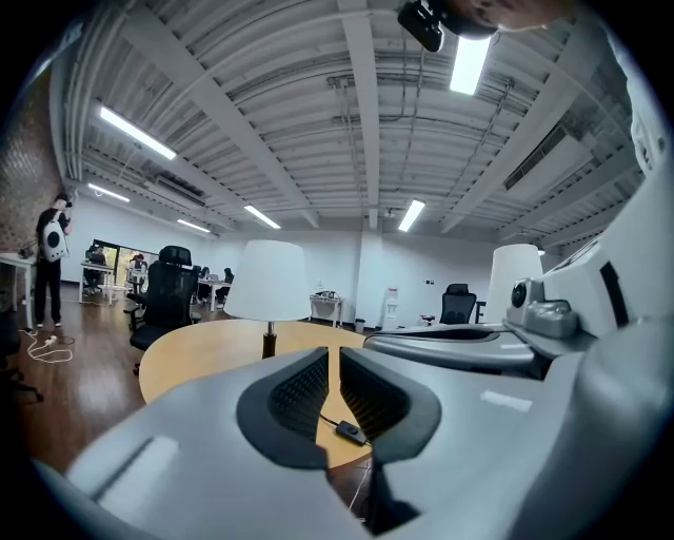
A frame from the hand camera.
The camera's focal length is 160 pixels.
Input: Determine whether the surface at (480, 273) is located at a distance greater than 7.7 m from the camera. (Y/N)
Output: N
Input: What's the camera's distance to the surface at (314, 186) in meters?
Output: 3.13 m
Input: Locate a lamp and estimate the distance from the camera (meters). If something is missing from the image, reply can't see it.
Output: (266, 280), 0.31 m
